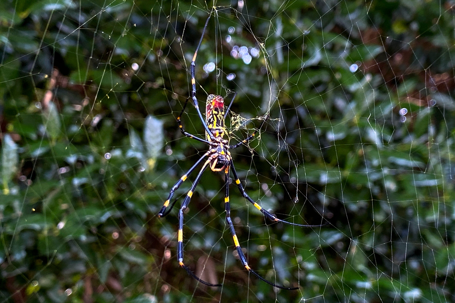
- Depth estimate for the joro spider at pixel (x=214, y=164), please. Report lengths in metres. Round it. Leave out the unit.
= 0.13
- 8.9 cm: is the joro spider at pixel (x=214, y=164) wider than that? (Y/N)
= N.
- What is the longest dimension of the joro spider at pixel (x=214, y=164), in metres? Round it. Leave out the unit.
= 0.10
